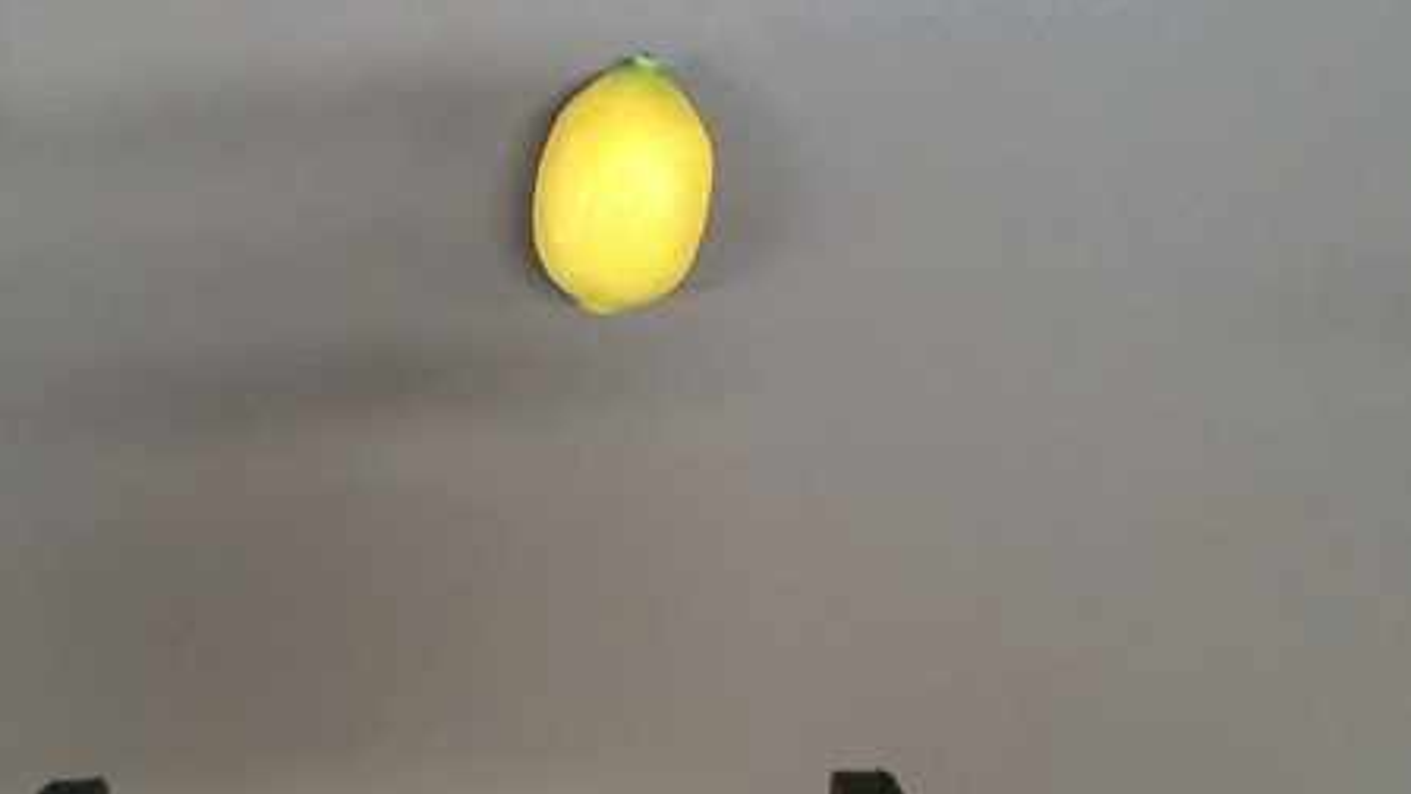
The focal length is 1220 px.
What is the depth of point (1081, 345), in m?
0.471
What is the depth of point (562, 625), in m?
0.518
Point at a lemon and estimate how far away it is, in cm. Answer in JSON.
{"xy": [628, 162], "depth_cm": 40.0}
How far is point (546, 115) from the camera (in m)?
0.457
